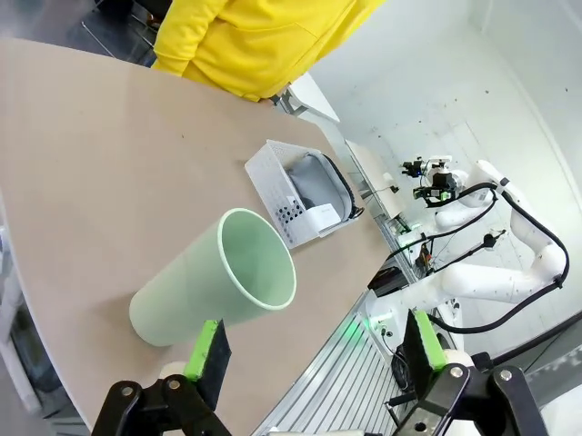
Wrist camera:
1. Which is farther out, the pale green cup seen at <243, 242> or the basket seen at <267, 165>?
The basket.
2. How wide is the pale green cup seen at <243, 242>, for grasping purposes in millimeters?
Roughly 74 millimetres.
